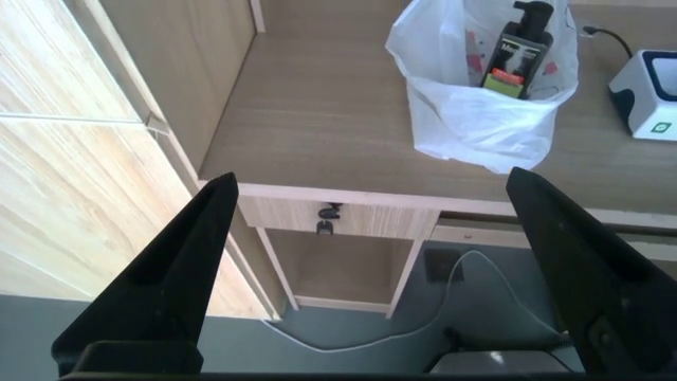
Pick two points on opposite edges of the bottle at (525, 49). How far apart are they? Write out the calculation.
True size ≈ 5.9 cm
Edge pixels: (499, 38), (543, 58)
Size in the image = √((543 − 499)² + (58 − 38)²) = 48 px
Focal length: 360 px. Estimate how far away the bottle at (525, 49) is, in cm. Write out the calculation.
Distance = focal length × true size ÷ size in the image = 360 × 5.9 ÷ 48 = 44.2 cm
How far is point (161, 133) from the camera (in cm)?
36.3
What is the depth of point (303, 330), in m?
0.995
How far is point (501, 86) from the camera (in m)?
0.486
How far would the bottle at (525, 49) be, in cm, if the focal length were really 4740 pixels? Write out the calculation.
Distance = focal length × true size ÷ size in the image = 4740 × 5.9 ÷ 48 = 582.6 cm
